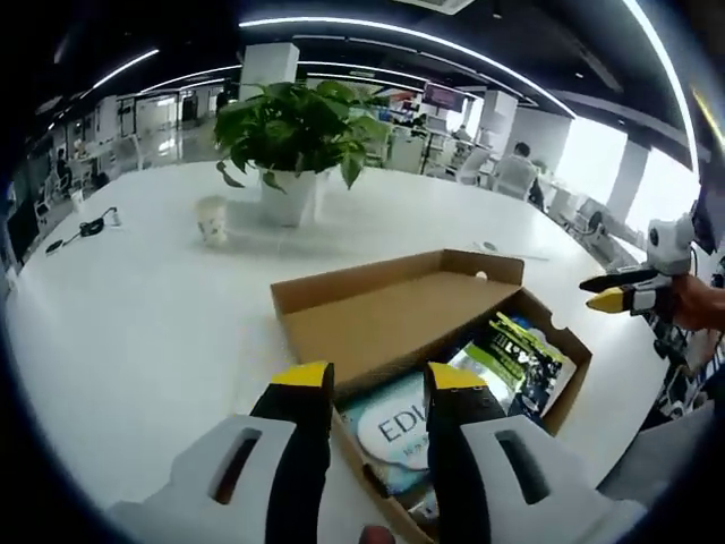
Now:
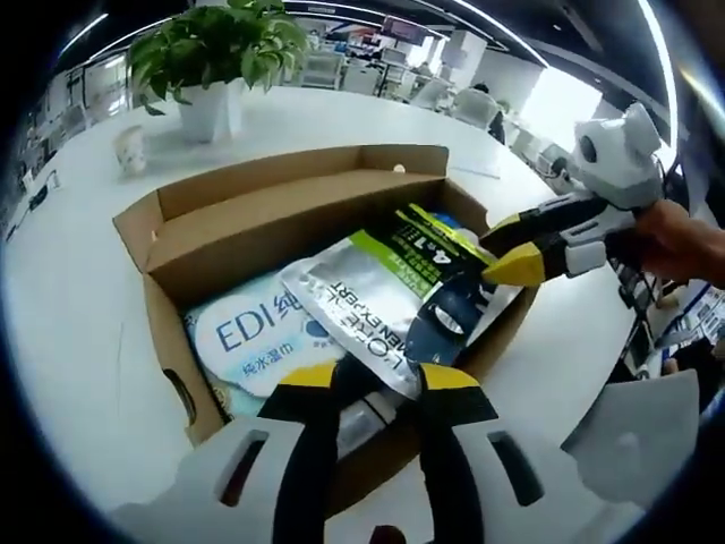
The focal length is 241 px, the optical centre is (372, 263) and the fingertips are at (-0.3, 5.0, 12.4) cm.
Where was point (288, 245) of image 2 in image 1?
[421, 356]
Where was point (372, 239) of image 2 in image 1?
[478, 349]
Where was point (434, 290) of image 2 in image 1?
[520, 383]
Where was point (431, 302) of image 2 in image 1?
[519, 392]
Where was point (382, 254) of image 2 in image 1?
[487, 361]
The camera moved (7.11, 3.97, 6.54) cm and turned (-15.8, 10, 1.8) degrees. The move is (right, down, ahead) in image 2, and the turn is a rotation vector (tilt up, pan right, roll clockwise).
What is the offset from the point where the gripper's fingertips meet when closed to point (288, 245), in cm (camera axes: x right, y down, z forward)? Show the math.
Same point in image 1: (421, 356)
Lens distortion: too large to triangulate
Estimated depth ≈ 16.5 cm
Right of the camera ≈ -6.1 cm
Down from the camera ≈ -1.3 cm
From the fingertips = (right, down, depth) − fingertips = (-6.1, -1.3, 16.5) − (-0.3, 5.0, 12.4) = (-5.8, -6.3, 4.1) cm
Is that point where the fingertips would close? no
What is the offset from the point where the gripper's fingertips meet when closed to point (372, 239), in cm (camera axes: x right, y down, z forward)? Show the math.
Same point in image 1: (478, 349)
Lens distortion: too large to triangulate
Estimated depth ≈ 18.9 cm
Right of the camera = (x − centre x) × depth ÷ focal length = (372 − 372) × 18.9 ÷ 241 = 0.0 cm
Down from the camera = (y − centre y) × depth ÷ focal length = (239 − 263) × 18.9 ÷ 241 = -1.9 cm
From the fingertips = (right, down, depth) − fingertips = (0.0, -1.9, 18.9) − (-0.3, 5.0, 12.4) = (0.3, -6.9, 6.5) cm
Is that point where the fingertips would close? no
